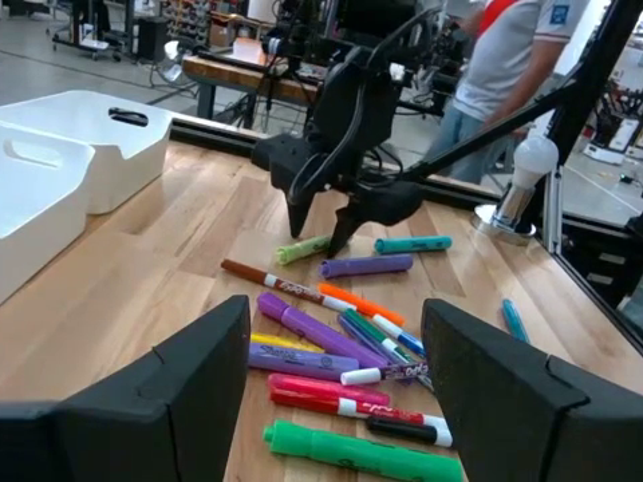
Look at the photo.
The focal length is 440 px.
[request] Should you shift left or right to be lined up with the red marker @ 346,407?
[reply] right
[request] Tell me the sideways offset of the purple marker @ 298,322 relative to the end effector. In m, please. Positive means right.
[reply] -0.017
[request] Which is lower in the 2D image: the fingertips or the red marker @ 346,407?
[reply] The red marker @ 346,407
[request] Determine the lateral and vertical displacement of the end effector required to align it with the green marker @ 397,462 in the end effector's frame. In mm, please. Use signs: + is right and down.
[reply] 44, 152
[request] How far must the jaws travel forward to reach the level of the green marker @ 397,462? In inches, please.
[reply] 3.9
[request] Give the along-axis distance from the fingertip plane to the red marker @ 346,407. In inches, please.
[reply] 5.5
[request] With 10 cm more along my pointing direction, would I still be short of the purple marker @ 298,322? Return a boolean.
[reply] True
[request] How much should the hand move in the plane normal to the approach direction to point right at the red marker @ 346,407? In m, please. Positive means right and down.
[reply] 0.017, 0.146
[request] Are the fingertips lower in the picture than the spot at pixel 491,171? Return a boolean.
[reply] True
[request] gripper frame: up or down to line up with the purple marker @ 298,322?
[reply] down
